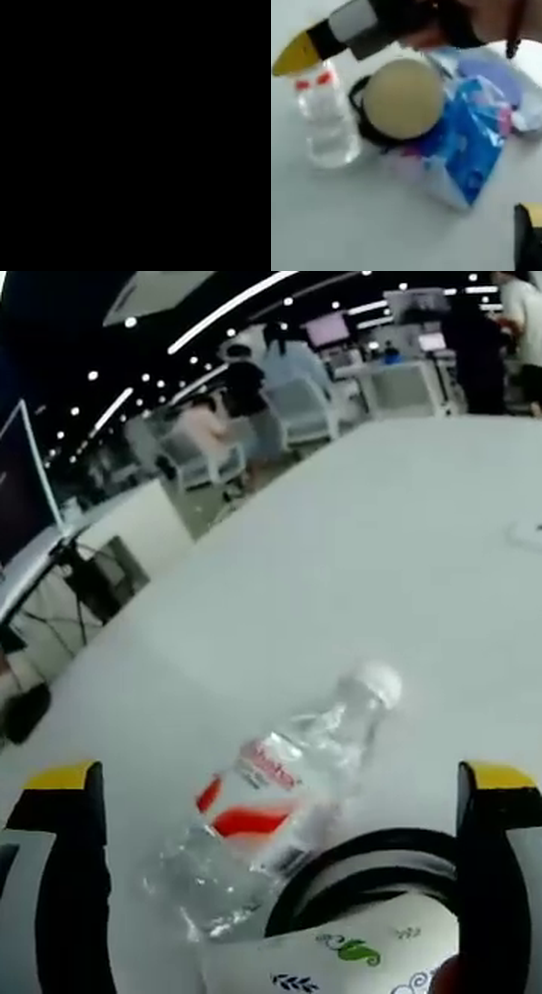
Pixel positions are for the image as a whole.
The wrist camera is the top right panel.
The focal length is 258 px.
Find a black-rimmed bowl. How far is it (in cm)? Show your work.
Location: (400, 100)
Edge pixels: (386, 64), (413, 139)
Apparent size = sqrt((413 - 386)^2 + (139 - 64)^2) = 80 px
Physical size ≈ 7.3 cm
Distance from the camera = focal length * physical size / apparent size = 258 * 7.3 / 80 = 23.5 cm
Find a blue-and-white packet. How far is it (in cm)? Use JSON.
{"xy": [460, 153], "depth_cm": 22.1}
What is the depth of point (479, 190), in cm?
20.1
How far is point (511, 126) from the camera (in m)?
0.28
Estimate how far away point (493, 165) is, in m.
0.22
